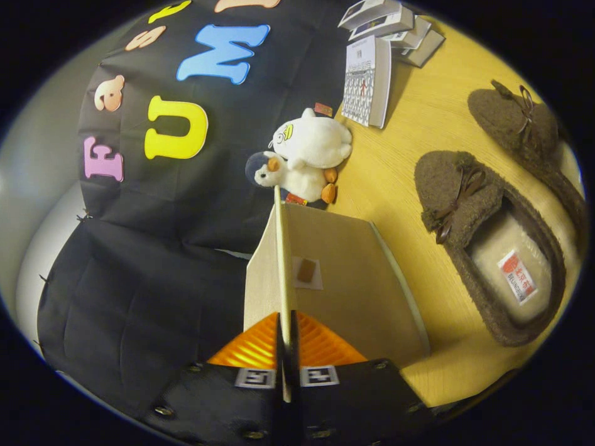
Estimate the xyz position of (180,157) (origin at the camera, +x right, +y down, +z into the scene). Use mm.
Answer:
(-487, -321, 727)

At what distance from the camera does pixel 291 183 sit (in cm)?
48.3

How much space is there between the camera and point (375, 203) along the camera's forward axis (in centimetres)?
34.9

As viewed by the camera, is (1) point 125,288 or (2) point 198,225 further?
(2) point 198,225

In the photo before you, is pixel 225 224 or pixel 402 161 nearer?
pixel 402 161

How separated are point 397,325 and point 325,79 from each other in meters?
0.815

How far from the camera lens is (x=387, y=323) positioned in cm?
17.2

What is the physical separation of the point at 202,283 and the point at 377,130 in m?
0.929

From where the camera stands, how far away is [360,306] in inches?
7.03

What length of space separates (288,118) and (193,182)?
501mm

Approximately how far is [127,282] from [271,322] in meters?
0.947

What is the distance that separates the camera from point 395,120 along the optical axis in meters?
0.303

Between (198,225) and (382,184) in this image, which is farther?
(198,225)

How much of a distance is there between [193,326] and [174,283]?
24.0 cm

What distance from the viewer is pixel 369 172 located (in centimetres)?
37.8

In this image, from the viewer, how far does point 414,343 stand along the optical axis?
0.161 m

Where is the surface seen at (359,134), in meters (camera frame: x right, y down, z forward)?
(0.144, -0.234, 0.422)

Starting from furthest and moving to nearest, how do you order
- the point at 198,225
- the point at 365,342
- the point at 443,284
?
the point at 198,225
the point at 443,284
the point at 365,342

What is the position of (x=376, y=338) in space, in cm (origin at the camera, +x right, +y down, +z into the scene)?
(7.6, 12.2, 15.3)

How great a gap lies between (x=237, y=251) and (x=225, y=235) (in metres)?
0.144

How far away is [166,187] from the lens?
79.6 cm

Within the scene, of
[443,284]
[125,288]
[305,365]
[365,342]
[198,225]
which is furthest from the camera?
[198,225]

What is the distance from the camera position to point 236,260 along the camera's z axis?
3.260ft
